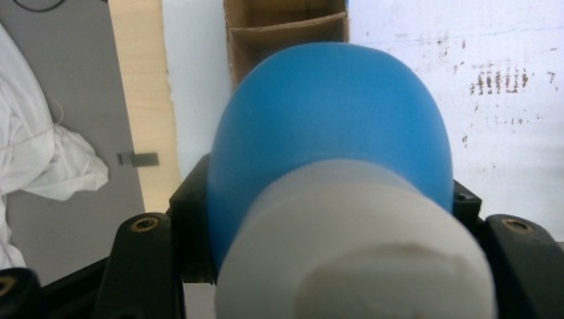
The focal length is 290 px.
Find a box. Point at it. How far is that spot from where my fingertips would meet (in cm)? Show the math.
Where the fingertips would meet: pixel (306, 179), depth ≈ 11.4 cm
Box: pixel (286, 31), depth ≈ 24.1 cm
Ahead = object depth - fingertip depth = 24.1 - 11.4 = 12.7 cm
Right of the fingertips ≈ -0.6 cm
Down from the fingertips ≈ -11.5 cm
Straight-line distance = √(ahead² + right² + down²) = √(12.7² + (-0.6)² + (-11.5)²) = 17.1 cm
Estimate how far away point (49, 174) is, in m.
1.164
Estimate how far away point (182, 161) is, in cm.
44.8
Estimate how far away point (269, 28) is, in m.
0.234
